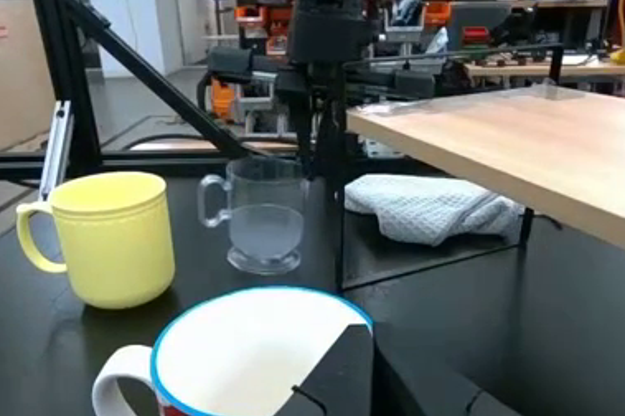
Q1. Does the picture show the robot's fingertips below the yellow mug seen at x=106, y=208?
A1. Yes

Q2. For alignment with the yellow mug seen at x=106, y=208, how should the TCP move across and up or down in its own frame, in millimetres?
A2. left 162, then down 49

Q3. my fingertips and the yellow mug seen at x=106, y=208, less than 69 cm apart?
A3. Yes

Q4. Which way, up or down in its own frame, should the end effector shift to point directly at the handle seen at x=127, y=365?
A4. down

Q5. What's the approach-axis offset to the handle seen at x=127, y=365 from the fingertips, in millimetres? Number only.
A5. 86

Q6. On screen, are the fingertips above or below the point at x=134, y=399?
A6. Above

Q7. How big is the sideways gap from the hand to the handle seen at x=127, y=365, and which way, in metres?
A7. left 0.086

